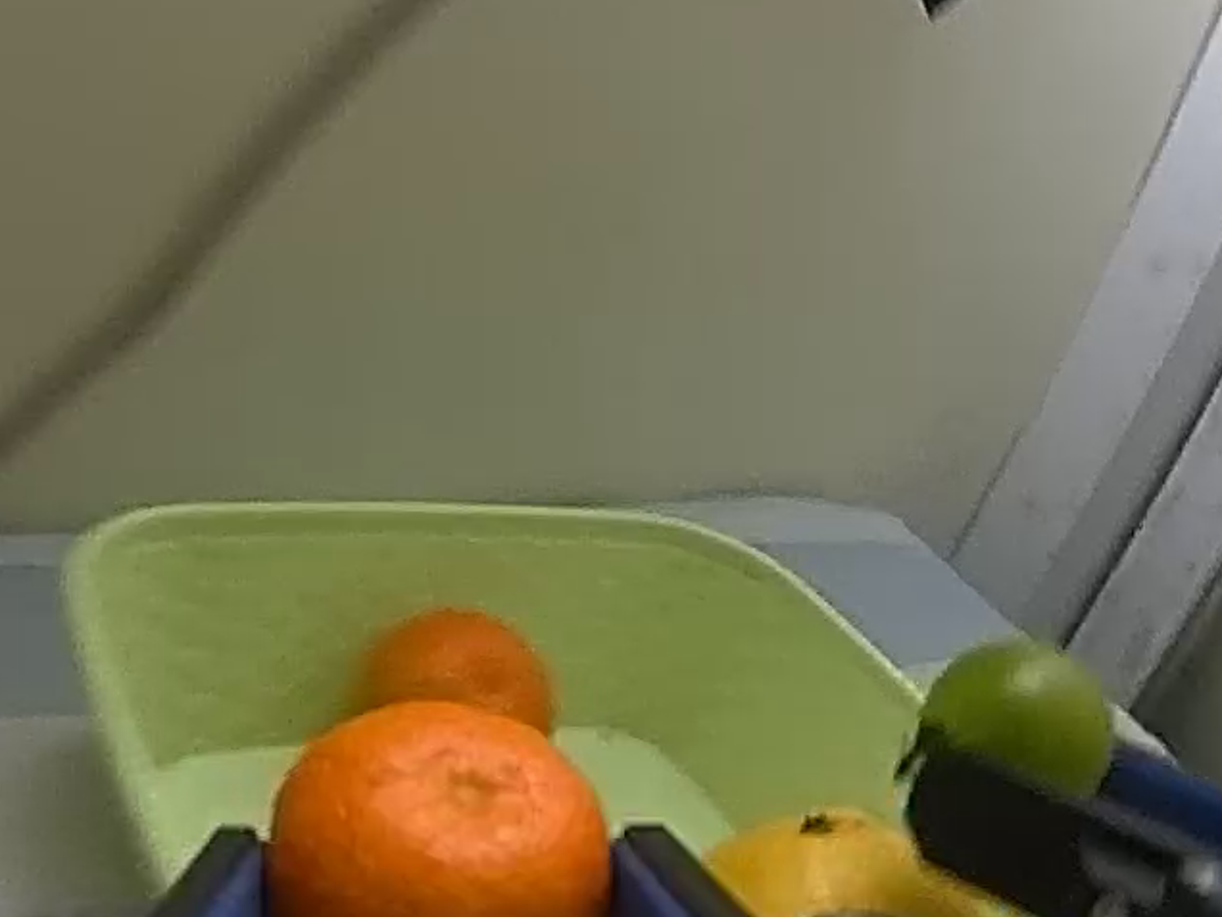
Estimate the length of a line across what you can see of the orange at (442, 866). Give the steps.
Real size ≈ 3.2 cm
Edge pixels: (269, 838), (609, 894)
Size in the image = √((609 - 269)² + (894 - 838)²) = 345 px
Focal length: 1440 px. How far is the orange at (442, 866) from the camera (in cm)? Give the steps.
Distance = focal length × real size / size in the image = 1440 × 3.2 / 345 = 13.4 cm
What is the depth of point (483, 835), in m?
0.128
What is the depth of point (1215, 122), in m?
0.495
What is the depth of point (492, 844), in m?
0.128
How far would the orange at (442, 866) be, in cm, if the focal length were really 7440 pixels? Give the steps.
Distance = focal length × real size / size in the image = 7440 × 3.2 / 345 = 69.0 cm
